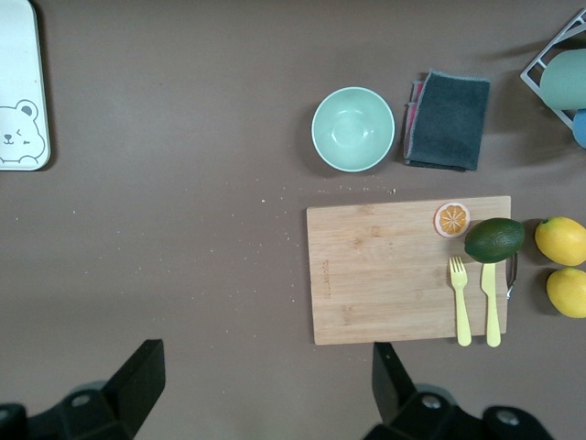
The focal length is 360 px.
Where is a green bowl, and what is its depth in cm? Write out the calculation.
Location: (352, 126)
Opposite edges: (352, 87), (352, 171)
Size in pixels = 171 − 87 = 84 px
Real size ≈ 12.2 cm
Distance = focal length × real size ÷ size in pixels = 360 × 12.2 ÷ 84 = 52.3 cm
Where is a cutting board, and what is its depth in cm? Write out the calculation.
Location: (381, 288)
Opposite edges: (408, 201), (416, 338)
Size in pixels = √((416 − 408)² + (338 − 201)²) = 137 px
Real size ≈ 23.7 cm
Distance = focal length × real size ÷ size in pixels = 360 × 23.7 ÷ 137 = 62.3 cm
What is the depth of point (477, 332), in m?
0.599
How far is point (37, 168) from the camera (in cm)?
57.8
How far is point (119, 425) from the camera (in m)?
0.090
